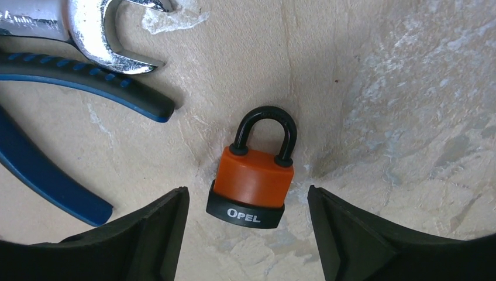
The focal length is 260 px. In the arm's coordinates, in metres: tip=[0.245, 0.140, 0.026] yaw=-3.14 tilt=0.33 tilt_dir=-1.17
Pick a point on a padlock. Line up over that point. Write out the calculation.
Padlock: at (255, 172)
Going straight down, the gripper lands at: (249, 188)
Offset right in the picture ≈ 0.004 m
Offset up in the picture ≈ 0.015 m
Picture right, in the arm's axes = (cos(yaw), sin(yaw)) = (cos(-3.14), sin(-3.14)) = (-1.000, -0.002)
Picture up, in the arm's axes = (-sin(yaw), cos(yaw)) = (0.002, -1.000)
Move = offset right · picture right + offset up · picture up = 0.004 · (-1.000, -0.002) + 0.015 · (0.002, -1.000) = (-0.004, -0.015) m
Target = tip + move = (0.245, 0.140) + (-0.004, -0.015) = (0.241, 0.125) m
Length of the move = √((-0.004)² + (-0.015)²) = 0.016 m
Lined up to begin with (within 0.02 m)? 0.016 < 0.02, so yes
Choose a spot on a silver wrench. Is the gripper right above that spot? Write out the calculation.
Silver wrench: at (75, 21)
Going straight down, the gripper lands at: (249, 188)
Offset right in the picture ≈ -0.081 m
Offset up in the picture ≈ 0.088 m
Picture right, in the arm's axes = (cos(yaw), sin(yaw)) = (cos(-3.14), sin(-3.14)) = (-1.000, -0.002)
Picture up, in the arm's axes = (-sin(yaw), cos(yaw)) = (0.002, -1.000)
Move = offset right · picture right + offset up · picture up = -0.081 · (-1.000, -0.002) + 0.088 · (0.002, -1.000) = (0.081, -0.088) m
Target = tip + move = (0.245, 0.140) + (0.081, -0.088) = (0.326, 0.052) m
Length of the move = √(0.081² + (-0.088)²) = 0.120 m
Lined up (within 0.02 m)? 0.120 ≥ 0.02, so no
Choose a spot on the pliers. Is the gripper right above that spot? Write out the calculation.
Pliers: at (24, 67)
Going straight down, the gripper lands at: (249, 188)
Offset right in the picture ≈ -0.106 m
Offset up in the picture ≈ 0.069 m
Picture right, in the arm's axes = (cos(yaw), sin(yaw)) = (cos(-3.14), sin(-3.14)) = (-1.000, -0.002)
Picture up, in the arm's axes = (-sin(yaw), cos(yaw)) = (0.002, -1.000)
Move = offset right · picture right + offset up · picture up = -0.106 · (-1.000, -0.002) + 0.069 · (0.002, -1.000) = (0.106, -0.069) m
Target = tip + move = (0.245, 0.140) + (0.106, -0.069) = (0.351, 0.071) m
Length of the move = √(0.106² + (-0.069)²) = 0.126 m
Lined up (within 0.02 m)? 0.126 ≥ 0.02, so no
